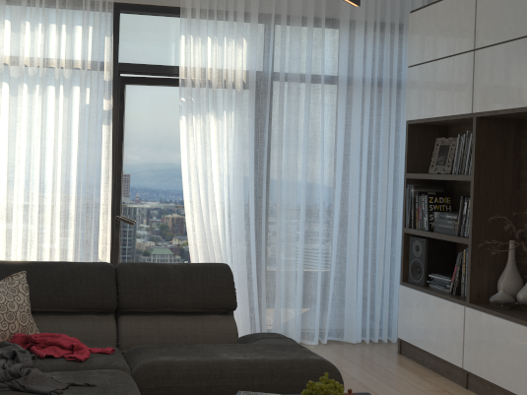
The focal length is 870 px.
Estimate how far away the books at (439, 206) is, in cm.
602.2
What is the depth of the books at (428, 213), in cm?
608.6
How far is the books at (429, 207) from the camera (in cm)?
619.2
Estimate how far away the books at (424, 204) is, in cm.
628.0
